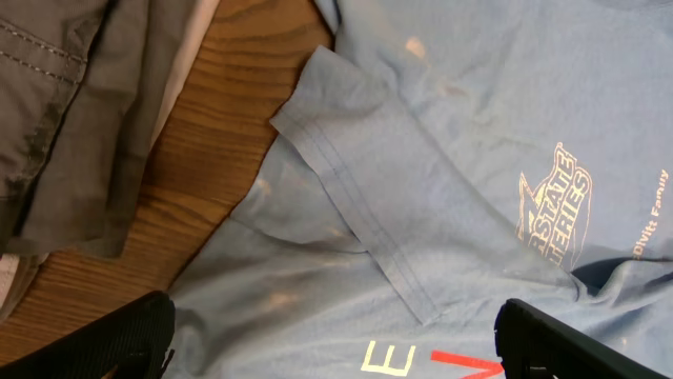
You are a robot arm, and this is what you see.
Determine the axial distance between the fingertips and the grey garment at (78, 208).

About 43 millimeters.

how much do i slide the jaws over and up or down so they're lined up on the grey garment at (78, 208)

Left: 99 millimeters / up: 8 millimeters.

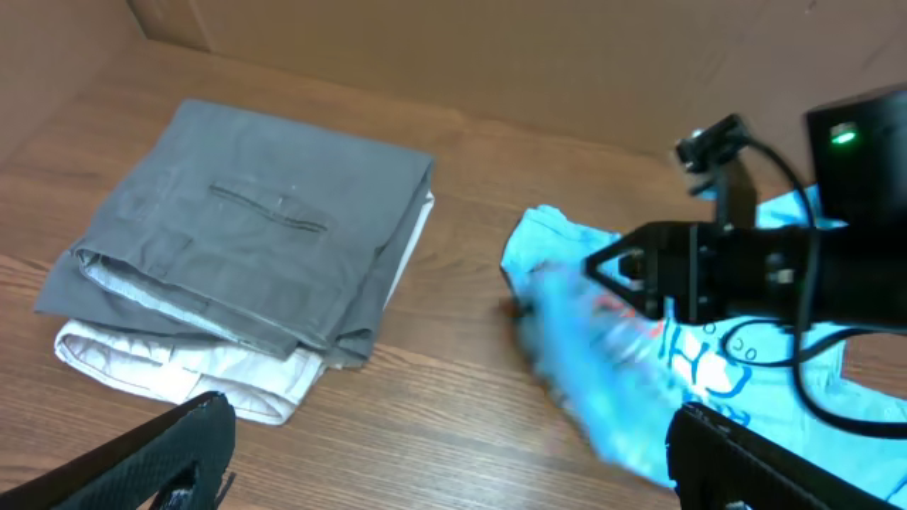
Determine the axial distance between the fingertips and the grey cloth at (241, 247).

About 312 millimeters.

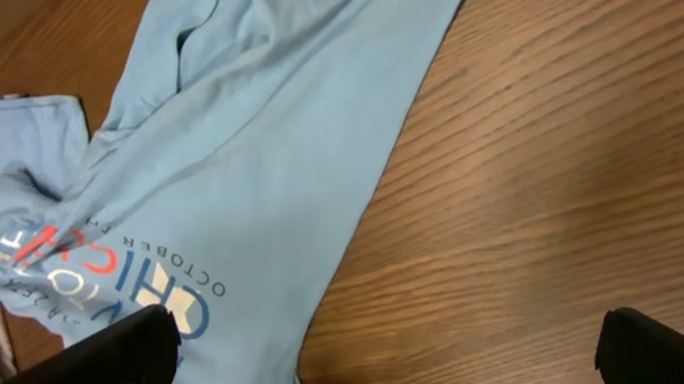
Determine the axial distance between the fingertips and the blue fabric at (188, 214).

About 304 millimeters.

